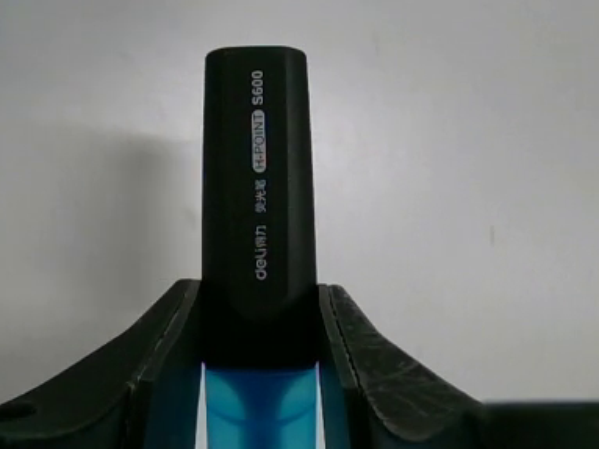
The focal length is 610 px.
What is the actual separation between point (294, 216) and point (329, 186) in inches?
3.63

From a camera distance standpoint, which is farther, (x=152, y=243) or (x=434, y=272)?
(x=434, y=272)

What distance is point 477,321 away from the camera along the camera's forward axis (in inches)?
9.90

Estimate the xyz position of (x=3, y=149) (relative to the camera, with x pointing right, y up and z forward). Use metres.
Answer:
(-0.092, 0.023, 0.188)

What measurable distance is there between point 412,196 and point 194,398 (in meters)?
0.175

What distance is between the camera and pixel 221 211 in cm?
13.6

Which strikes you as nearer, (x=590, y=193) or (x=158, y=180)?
(x=158, y=180)

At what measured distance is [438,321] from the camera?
0.244 metres

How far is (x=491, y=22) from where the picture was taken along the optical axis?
25.5cm

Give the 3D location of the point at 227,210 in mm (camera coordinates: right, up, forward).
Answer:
(-16, 3, 136)

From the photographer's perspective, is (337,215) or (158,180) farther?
(337,215)

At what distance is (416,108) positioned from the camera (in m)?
0.242

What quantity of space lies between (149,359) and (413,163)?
168mm

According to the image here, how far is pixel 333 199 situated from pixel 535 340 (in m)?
0.111

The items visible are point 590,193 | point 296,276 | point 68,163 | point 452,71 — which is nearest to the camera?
point 296,276

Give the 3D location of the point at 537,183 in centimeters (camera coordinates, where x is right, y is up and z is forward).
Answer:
(10.2, 1.7, 26.3)

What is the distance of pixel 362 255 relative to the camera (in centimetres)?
23.2

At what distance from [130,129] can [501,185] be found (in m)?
0.151

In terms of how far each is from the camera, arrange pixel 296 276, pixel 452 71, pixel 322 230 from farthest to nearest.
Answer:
pixel 452 71, pixel 322 230, pixel 296 276

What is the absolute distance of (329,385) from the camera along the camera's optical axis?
3.31 inches

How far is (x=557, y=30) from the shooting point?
0.268 meters

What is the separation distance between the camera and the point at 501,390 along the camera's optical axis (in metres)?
0.256

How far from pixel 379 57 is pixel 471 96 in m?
0.044
